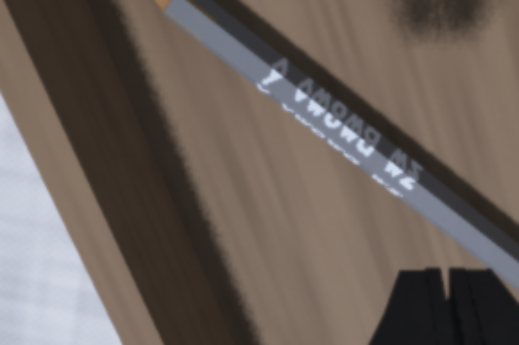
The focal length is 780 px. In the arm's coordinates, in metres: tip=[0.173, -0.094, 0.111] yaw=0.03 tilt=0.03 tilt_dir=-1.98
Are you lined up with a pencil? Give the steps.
Pencil: pixel (369, 151)
Where the gripper would land: (426, 183)
Gap right in the image ≈ -0.010 m
Gap up in the image ≈ 0.006 m
Image right, in the arm's axes = (cos(yaw), sin(yaw)) = (cos(0.03), sin(0.03)) = (1.000, 0.030)
Image up, in the arm's axes = (-sin(yaw), cos(yaw)) = (-0.030, 1.000)
Move = gap right × image right + gap up × image up = -0.010 × (1.000, 0.030) + 0.006 × (-0.030, 1.000) = (-0.010, 0.006) m
Goal = tip + move = (0.173, -0.094) + (-0.010, 0.006) = (0.163, -0.088) m
Length of the move = √((-0.010)² + 0.006²) = 0.012 m
Lined up (within 0.02 m)? 0.012 < 0.02, so yes
